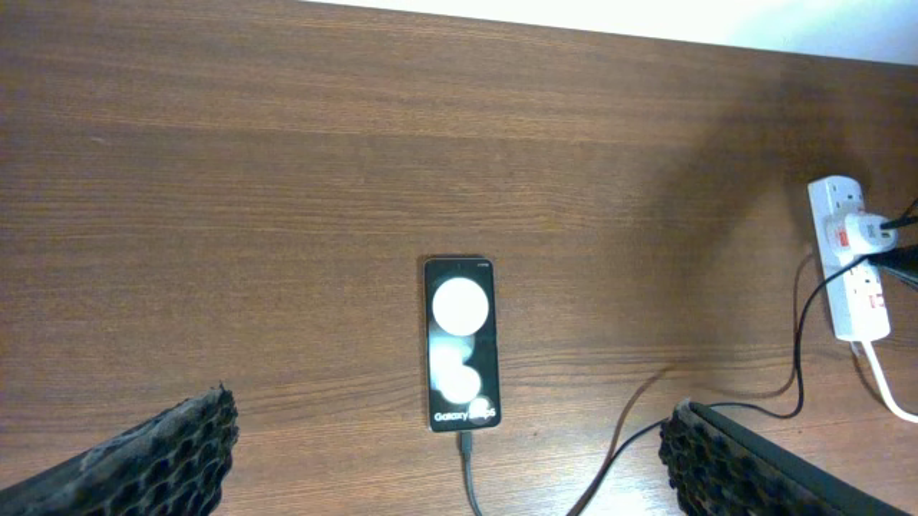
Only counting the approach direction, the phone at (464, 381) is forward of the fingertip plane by 28.0 cm.
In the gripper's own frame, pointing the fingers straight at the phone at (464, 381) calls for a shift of 0.4 cm to the right and 23.2 cm down.
